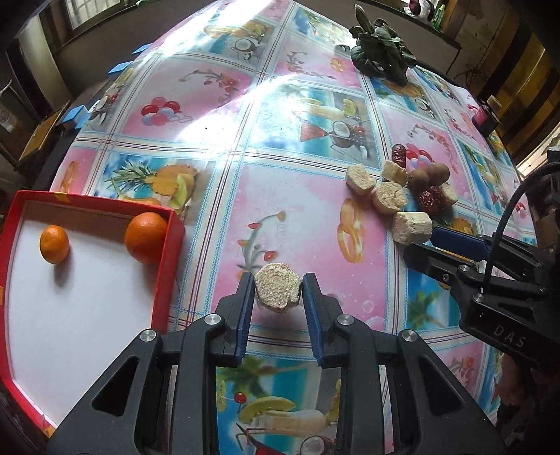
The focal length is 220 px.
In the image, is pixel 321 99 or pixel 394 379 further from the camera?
pixel 321 99

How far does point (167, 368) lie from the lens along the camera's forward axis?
0.209 ft

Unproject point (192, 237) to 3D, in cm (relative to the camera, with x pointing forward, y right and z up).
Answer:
(15.3, -6.4, -0.6)

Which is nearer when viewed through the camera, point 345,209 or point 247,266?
point 247,266

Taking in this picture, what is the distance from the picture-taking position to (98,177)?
16.3 centimetres

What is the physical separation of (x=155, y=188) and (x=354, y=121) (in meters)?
0.217

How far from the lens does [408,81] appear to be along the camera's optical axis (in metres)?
0.286

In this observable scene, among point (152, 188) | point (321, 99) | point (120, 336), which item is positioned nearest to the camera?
point (120, 336)

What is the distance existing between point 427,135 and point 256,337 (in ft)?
1.024

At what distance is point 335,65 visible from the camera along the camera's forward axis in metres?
0.266

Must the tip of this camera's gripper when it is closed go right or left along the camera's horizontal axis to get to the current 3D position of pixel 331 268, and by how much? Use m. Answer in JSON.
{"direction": "right", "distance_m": 0.039}

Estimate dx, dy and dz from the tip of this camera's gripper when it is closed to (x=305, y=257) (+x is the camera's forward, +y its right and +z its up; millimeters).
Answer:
(23, 21, 14)

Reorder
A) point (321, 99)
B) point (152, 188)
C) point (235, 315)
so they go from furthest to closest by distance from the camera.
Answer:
point (321, 99), point (152, 188), point (235, 315)

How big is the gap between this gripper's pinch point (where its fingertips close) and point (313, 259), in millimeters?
37

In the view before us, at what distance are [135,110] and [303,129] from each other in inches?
7.54

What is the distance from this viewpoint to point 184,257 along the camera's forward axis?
147mm

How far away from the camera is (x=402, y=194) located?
0.159 m

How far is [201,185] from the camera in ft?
0.555

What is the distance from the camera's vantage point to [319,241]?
0.518 feet

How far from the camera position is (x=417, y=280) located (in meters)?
0.151

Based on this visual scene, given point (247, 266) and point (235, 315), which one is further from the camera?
point (247, 266)

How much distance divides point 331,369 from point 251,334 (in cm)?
6.2

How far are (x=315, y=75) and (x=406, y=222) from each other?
238 millimetres

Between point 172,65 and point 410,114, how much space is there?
0.331 m

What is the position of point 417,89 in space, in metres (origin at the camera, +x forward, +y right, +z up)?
(0.278, 0.264, 0.261)

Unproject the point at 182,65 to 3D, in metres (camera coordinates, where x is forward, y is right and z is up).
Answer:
(0.194, -0.119, 0.205)

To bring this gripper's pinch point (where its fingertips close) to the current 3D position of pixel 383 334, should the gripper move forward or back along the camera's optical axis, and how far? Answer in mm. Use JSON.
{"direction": "back", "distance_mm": 58}
